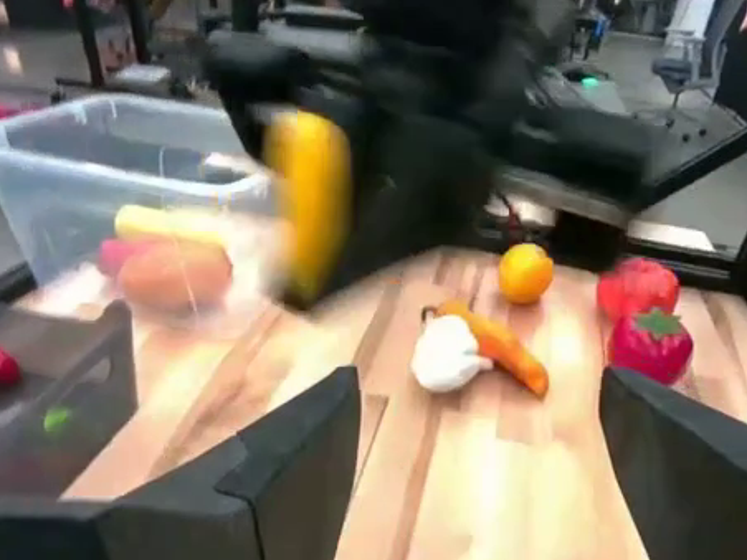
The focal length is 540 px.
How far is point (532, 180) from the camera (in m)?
0.187
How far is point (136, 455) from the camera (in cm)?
36.1
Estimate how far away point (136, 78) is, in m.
3.559
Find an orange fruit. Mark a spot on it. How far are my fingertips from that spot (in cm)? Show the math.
Where the fingertips would meet: at (484, 389), depth ≈ 11.0 cm
Orange fruit: at (526, 266), depth ≈ 54.8 cm
Ahead = object depth - fingertip depth = 54.8 - 11.0 = 43.8 cm
Right of the fingertips ≈ 8.4 cm
Down from the fingertips ≈ -4.9 cm
Straight-line distance = √(ahead² + right² + down²) = √(43.8² + 8.4² + (-4.9)²) = 44.9 cm
